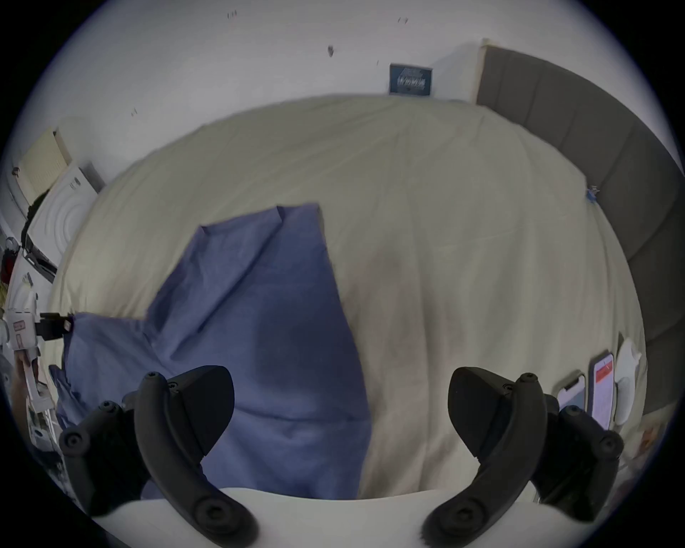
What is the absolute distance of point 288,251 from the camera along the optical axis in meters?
0.172

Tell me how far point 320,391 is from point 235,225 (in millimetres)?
179

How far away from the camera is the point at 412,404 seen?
0.110 m

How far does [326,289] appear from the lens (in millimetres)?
153

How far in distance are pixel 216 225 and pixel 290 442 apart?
22.1cm

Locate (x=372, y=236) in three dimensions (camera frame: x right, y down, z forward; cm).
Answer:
(2.6, -3.3, 17.4)

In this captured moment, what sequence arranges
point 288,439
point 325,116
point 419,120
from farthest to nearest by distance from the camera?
point 325,116 → point 419,120 → point 288,439

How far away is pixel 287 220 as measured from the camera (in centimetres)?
18.9

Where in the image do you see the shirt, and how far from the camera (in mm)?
(267, 319), 146 mm

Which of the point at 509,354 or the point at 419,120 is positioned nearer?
the point at 509,354

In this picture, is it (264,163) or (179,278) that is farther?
(264,163)

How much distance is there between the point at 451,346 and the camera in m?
0.126

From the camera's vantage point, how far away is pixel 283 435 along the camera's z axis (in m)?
0.104

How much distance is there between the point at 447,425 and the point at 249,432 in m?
0.138

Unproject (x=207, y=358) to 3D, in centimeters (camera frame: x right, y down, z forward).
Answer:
(-11.0, 6.9, 13.2)

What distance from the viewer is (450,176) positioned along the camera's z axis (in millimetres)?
212

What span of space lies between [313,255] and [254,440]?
0.154 m

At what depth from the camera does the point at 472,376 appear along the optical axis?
69mm
